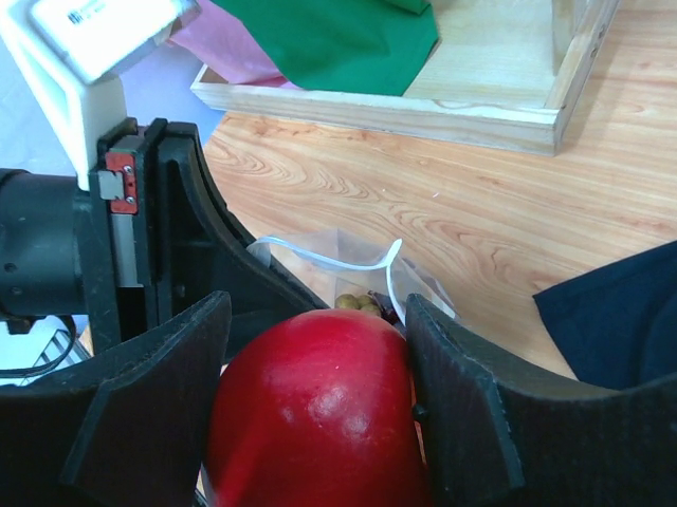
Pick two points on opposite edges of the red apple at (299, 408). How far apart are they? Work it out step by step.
True span ≈ 5.5 cm
Edge pixels: (214, 408), (410, 408)
Span in the image = 410 − 214 = 196 px
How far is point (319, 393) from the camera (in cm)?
10.4
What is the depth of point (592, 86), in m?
0.419
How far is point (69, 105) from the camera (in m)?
0.118
